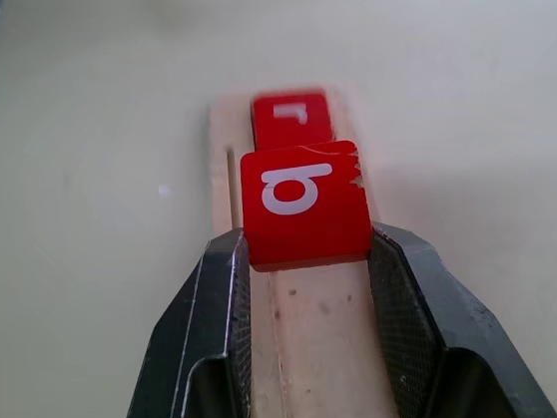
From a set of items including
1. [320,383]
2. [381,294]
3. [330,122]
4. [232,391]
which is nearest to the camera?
[232,391]

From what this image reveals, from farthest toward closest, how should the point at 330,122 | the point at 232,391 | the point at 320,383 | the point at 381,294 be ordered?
the point at 330,122, the point at 320,383, the point at 381,294, the point at 232,391

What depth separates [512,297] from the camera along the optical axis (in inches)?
4.82

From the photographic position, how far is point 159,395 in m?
0.06

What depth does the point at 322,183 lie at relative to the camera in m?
0.10

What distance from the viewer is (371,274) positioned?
0.319 ft

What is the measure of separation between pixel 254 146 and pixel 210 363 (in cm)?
11.1

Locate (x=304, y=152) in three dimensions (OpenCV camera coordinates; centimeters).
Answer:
(0.7, -1.5, 10.6)

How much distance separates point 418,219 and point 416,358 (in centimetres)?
8.0

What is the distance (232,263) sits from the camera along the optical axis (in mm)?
79

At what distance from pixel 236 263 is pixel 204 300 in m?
0.01

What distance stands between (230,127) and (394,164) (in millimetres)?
69

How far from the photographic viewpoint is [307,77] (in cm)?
18.0

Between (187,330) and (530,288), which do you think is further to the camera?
(530,288)

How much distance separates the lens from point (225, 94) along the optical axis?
0.584 feet

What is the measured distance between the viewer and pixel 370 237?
0.09 metres

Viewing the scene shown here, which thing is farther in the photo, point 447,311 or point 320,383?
point 320,383

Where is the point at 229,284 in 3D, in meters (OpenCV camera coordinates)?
(-0.009, 0.014, 0.070)

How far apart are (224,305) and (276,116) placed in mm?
107

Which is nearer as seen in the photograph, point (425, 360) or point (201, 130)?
point (425, 360)

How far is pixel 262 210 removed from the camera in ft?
0.33

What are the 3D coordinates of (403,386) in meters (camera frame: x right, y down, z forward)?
(0.023, 0.033, 0.071)
